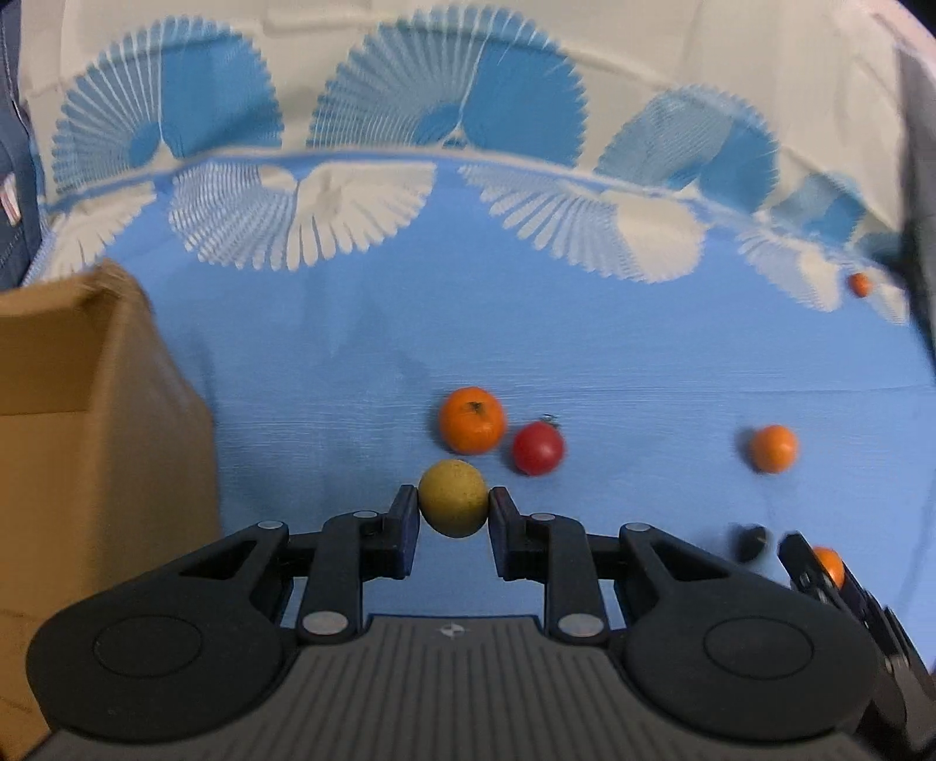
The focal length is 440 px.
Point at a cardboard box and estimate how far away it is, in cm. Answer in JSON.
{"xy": [109, 487], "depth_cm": 10.3}
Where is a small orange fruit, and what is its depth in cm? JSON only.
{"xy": [472, 418], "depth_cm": 23.6}
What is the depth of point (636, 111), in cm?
35.5
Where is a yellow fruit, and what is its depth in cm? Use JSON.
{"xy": [453, 490], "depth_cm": 13.3}
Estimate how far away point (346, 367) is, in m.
0.268
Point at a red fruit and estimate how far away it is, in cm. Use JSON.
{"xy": [537, 442], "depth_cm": 23.8}
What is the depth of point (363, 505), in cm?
22.9
